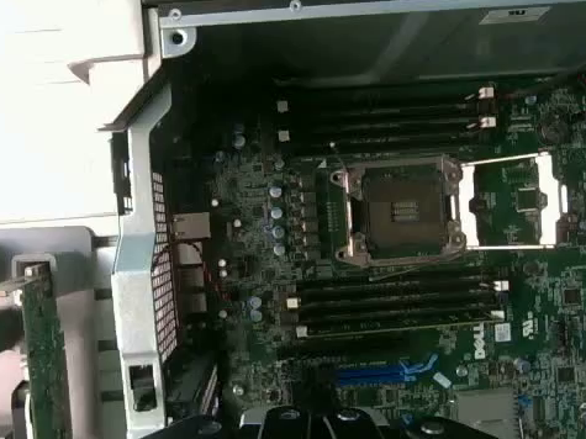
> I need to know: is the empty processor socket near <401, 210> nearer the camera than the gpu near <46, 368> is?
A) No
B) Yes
A
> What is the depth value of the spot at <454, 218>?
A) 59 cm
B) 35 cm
B
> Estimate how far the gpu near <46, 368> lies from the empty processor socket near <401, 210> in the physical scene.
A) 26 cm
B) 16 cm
A
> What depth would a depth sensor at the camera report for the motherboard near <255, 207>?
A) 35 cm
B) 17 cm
A
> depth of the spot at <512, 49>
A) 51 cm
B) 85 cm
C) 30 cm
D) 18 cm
C
